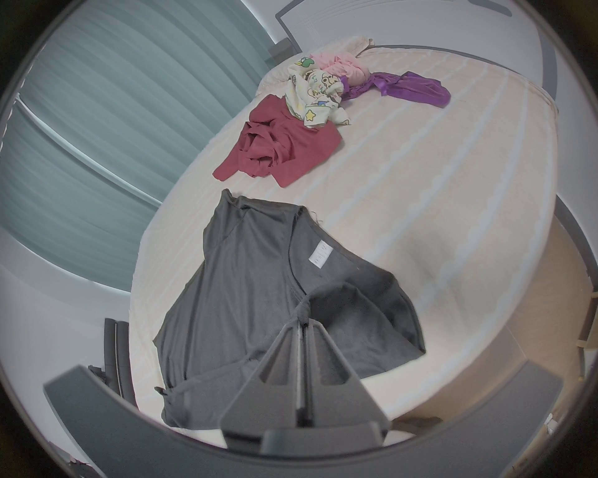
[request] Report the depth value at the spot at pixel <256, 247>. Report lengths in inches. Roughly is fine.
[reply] 11 inches.
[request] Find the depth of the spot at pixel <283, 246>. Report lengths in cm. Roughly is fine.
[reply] 24 centimetres.
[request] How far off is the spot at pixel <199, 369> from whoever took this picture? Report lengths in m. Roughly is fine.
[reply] 0.23 metres.
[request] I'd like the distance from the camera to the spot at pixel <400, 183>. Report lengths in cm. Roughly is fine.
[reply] 19 centimetres.
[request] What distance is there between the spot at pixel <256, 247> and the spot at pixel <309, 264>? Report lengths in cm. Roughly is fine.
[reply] 10 centimetres.
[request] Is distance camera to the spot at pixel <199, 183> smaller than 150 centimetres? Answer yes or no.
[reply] Yes.
